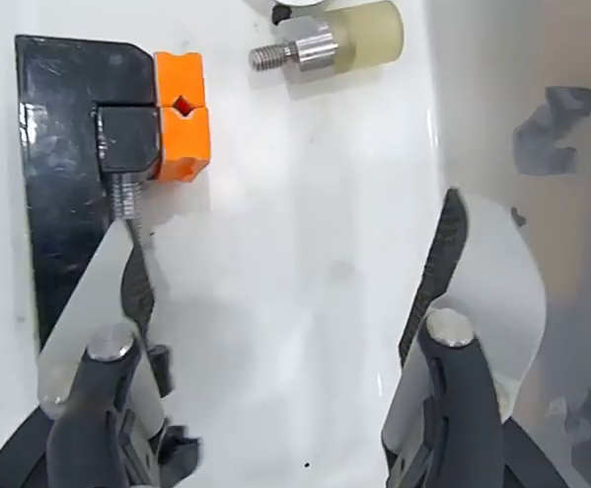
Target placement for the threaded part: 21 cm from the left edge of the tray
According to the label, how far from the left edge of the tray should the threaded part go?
The label says it should go 21 cm from the left edge of the tray.
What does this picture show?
It shows a robot gripper's open fingers above a white surface holding a black and orange clamp-like tool and a small threaded part with a yellowish end.
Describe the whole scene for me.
Two gripper fingers with dark ridged pads reach in from the bottom corners over a white surface. On the left is a black clamp-like tool with orange jaw pieces, and near the top is a small metal part with a threaded end and a pale yellow cylinder. A brownish area with grey patches runs along the right side.
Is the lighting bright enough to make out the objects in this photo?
Yes, the scene is brightly lit and the main objects are easy to make out.
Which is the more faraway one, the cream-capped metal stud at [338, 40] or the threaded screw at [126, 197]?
cream-capped metal stud
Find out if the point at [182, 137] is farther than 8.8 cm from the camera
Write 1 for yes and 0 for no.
1
